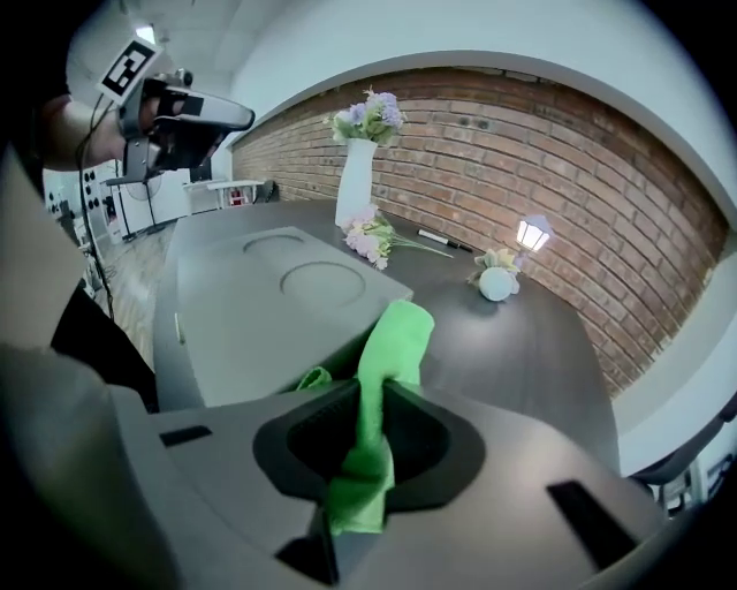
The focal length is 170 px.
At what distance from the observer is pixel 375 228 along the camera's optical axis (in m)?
0.327

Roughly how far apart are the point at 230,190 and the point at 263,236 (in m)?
2.307

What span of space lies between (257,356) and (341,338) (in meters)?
0.054

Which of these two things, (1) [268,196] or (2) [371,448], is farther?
(1) [268,196]

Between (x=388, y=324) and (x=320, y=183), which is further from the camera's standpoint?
(x=320, y=183)

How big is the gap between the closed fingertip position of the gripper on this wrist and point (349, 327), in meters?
0.035

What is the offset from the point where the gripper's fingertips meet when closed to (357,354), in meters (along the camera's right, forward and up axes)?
(-0.004, 0.030, 0.006)

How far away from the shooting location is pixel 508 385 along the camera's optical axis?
15.0cm

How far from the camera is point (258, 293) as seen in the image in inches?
5.14

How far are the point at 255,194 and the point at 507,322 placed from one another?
7.384 ft

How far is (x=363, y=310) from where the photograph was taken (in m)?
0.139

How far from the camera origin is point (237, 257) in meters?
0.165

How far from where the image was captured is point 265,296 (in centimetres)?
12.9

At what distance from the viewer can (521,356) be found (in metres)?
0.187

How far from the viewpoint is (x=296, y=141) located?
3.289ft

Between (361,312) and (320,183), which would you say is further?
(320,183)

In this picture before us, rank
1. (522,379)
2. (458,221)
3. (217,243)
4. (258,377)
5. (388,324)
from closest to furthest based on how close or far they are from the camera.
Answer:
(258,377)
(388,324)
(522,379)
(217,243)
(458,221)

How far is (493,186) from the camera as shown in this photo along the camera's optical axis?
0.456 m

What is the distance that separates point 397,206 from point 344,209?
383 millimetres

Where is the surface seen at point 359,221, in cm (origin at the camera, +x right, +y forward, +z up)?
(-2.4, 33.4, 15.0)

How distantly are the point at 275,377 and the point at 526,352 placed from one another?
0.983ft

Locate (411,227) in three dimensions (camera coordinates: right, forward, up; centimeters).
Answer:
(15.1, 61.9, 25.8)

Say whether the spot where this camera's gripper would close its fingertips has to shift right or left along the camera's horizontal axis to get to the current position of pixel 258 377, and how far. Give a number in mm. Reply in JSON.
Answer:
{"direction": "left", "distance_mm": 55}

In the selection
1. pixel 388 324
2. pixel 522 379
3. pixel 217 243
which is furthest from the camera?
pixel 217 243

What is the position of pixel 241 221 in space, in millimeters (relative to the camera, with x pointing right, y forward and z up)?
(-377, 411, 215)

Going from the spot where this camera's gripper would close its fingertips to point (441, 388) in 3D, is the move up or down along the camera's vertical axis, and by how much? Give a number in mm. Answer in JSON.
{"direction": "down", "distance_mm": 33}

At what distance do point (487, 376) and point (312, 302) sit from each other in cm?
19.2
